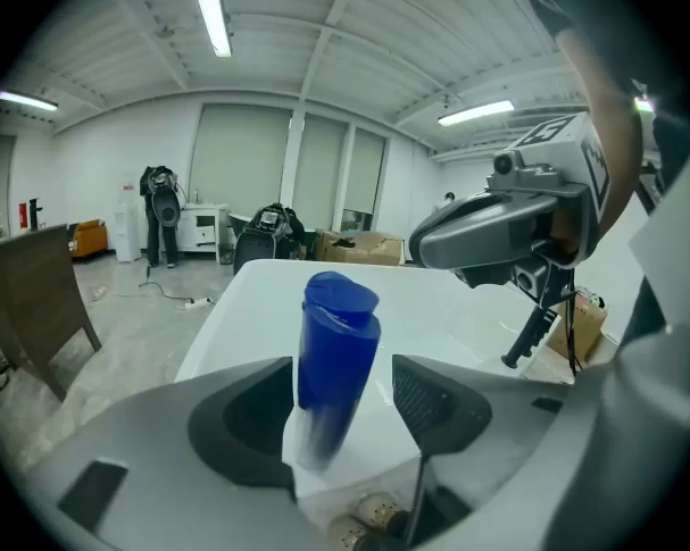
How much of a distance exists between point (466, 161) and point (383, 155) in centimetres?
192.4

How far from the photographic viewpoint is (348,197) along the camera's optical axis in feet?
10.860

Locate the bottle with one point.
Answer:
(335, 349)

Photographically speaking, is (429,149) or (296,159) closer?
(296,159)

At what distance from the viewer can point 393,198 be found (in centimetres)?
353.5

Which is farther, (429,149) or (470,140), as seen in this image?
(429,149)

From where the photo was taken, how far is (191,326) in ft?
3.464

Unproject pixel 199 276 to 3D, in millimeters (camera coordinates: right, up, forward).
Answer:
(-1807, -17, 1773)

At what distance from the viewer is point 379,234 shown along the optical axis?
232.5 centimetres

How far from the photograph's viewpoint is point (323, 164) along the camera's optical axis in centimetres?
289.3

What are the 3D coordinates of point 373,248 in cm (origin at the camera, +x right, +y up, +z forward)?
(34.6, 33.4, 206.2)

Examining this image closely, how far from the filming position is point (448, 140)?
9.418 feet

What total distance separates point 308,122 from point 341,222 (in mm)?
2049

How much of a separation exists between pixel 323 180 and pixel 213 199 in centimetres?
201.1

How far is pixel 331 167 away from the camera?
296.4cm

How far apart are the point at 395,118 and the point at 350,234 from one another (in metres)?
2.620

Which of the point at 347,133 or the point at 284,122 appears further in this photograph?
the point at 347,133

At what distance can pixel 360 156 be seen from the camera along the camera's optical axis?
10.047ft
